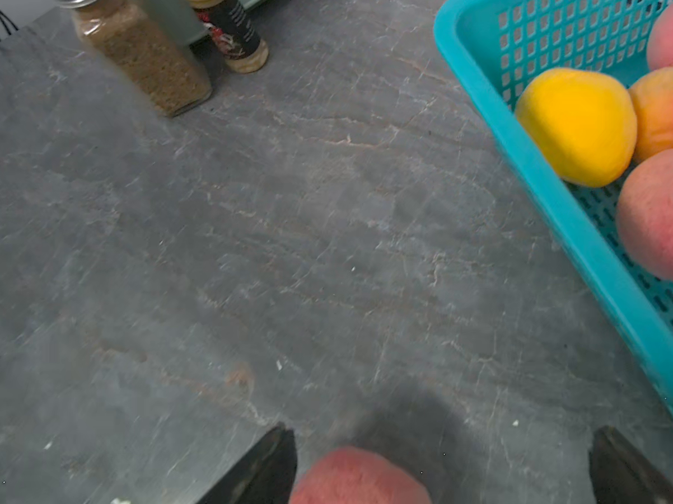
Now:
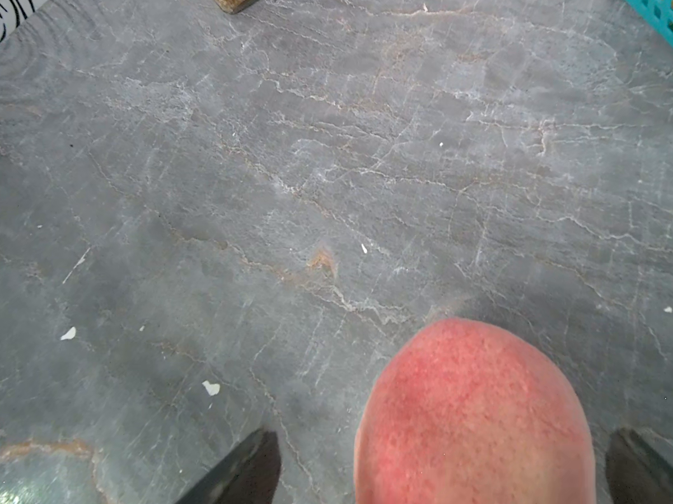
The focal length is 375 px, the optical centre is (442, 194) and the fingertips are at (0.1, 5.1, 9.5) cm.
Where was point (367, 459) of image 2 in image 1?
out of view
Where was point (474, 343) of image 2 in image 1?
[354, 478]
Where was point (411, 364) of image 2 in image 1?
[303, 501]
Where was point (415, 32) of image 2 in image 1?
[338, 161]
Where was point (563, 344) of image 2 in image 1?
[437, 454]
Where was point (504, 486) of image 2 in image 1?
out of view
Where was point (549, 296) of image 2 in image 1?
[430, 412]
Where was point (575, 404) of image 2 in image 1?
out of view
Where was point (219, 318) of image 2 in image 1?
[134, 433]
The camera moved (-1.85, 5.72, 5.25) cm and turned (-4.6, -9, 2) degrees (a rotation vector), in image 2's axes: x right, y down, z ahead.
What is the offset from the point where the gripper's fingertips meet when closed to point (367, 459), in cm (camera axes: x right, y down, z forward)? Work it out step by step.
In image 1: out of view, so can't triangulate
Depth by eye ≈ 11.4 cm
Right of the camera ≈ -2.3 cm
Down from the camera ≈ 7.5 cm
From the fingertips = (right, down, depth) - fingertips = (-2.3, 7.5, 11.4) - (0.1, 5.1, 9.5) = (-2.4, 2.4, 1.9) cm
Is that point where the fingertips would close? no
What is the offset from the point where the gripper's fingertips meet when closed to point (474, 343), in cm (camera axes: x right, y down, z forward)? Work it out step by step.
In image 1: (354, 478)
Lens distortion: small, but non-square pixels can throw off triangulation
Depth by eye ≈ 12.4 cm
Right of the camera ≈ 1.1 cm
Down from the camera ≈ 4.6 cm
From the fingertips = (right, down, depth) - fingertips = (1.1, 4.6, 12.4) - (0.1, 5.1, 9.5) = (1.0, -0.5, 2.9) cm
Is that point where the fingertips would close? no
